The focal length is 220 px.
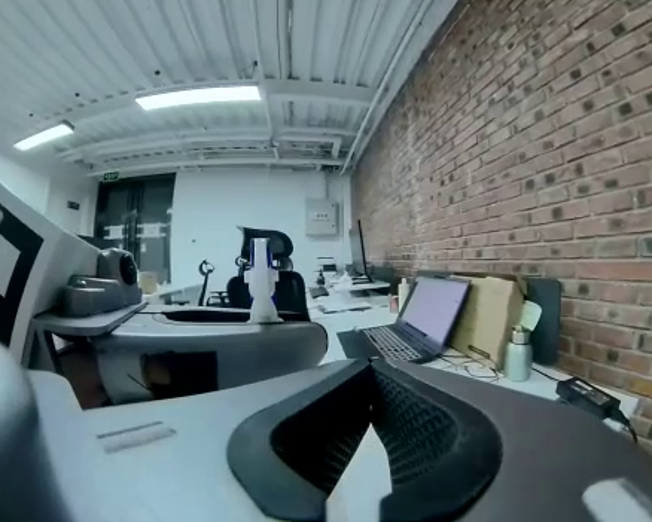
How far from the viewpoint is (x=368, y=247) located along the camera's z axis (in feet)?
7.807

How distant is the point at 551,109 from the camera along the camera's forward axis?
37.5cm

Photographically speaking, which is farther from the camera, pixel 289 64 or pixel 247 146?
pixel 247 146

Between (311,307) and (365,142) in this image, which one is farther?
(365,142)

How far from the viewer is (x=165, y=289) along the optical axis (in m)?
2.626

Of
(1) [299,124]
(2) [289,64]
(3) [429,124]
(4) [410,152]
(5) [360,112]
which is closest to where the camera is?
(3) [429,124]

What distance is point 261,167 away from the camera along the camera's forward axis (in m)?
3.267

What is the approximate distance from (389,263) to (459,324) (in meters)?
1.200

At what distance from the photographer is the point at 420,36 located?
0.945 m

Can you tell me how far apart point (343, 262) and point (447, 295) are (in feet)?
8.912

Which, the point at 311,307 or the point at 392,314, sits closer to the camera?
the point at 392,314

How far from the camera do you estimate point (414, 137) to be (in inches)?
49.74

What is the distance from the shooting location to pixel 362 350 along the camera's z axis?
27.65 inches

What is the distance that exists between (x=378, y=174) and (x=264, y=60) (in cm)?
145.5

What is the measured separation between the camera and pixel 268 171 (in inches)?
128.99

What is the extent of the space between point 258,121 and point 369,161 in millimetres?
1421

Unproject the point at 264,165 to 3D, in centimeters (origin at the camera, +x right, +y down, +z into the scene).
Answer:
(-96.9, -141.3, 327.0)

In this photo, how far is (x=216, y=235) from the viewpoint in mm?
3244

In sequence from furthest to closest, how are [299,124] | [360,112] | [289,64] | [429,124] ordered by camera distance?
1. [299,124]
2. [360,112]
3. [289,64]
4. [429,124]

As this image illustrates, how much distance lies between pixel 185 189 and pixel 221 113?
146.4 centimetres

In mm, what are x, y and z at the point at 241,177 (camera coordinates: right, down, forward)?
(-1287, -1216, 3250)

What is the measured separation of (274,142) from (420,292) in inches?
95.20

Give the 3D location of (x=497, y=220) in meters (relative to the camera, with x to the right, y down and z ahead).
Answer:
(0.627, -0.143, 0.670)
